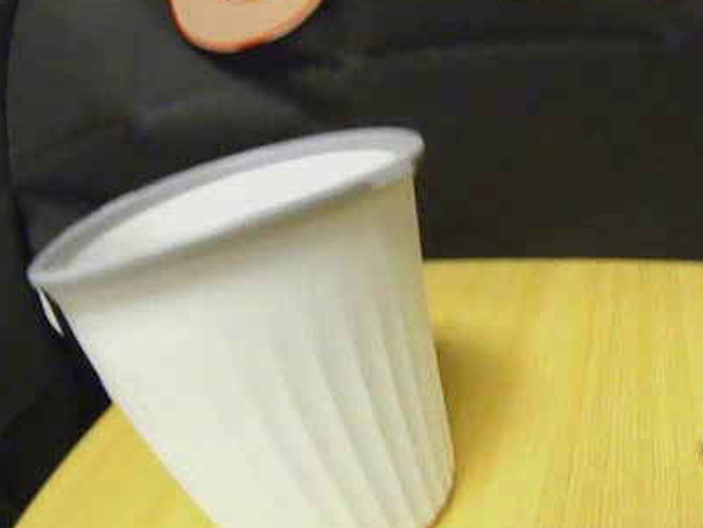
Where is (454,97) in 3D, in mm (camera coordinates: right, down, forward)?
(76, -166, 467)

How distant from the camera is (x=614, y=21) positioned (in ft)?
1.233

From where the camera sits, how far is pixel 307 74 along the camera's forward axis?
0.505 meters

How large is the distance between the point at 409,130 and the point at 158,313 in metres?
0.366

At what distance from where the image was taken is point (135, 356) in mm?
191

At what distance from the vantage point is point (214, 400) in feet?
0.643

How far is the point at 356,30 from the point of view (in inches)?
18.51

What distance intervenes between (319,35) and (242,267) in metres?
0.387

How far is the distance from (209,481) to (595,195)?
409mm

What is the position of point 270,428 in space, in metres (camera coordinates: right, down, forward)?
(-0.034, 0.066, 0.203)

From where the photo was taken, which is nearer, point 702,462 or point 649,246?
point 702,462

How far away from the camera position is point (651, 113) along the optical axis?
402 mm

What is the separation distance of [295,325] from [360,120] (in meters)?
0.362

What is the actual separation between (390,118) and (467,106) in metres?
0.071

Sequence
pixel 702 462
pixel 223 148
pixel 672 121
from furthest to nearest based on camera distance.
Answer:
pixel 223 148 > pixel 672 121 > pixel 702 462

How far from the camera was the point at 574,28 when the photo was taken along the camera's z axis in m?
0.393

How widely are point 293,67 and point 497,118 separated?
20.3 cm

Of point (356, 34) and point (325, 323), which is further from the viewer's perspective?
point (356, 34)

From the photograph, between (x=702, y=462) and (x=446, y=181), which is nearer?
(x=702, y=462)

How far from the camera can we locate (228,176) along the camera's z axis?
0.343 m

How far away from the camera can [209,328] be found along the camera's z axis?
184 mm

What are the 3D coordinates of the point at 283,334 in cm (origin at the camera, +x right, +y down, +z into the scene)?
(-2.4, 2.5, 19.0)

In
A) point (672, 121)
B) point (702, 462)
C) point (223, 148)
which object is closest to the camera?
point (702, 462)
